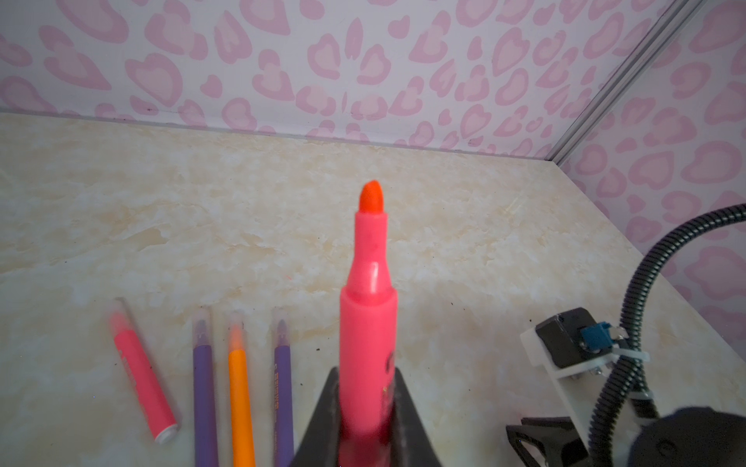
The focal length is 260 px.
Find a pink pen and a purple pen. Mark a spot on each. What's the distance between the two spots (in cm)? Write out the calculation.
Pink pen: at (369, 297), depth ≈ 6.2 cm
Purple pen: at (206, 430), depth ≈ 20.6 cm
Difference across the image ≈ 18.2 cm
Depth difference = 20.6 - 6.2 = 14.4 cm
Straight-line distance = sqrt(difference across the image^2 + depth difference^2) = sqrt(18.2^2 + 14.4^2) = 23.2 cm
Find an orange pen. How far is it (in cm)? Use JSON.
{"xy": [237, 409], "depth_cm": 21.9}
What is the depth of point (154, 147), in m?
0.399
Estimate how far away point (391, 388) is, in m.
0.068
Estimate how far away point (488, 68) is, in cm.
51.6
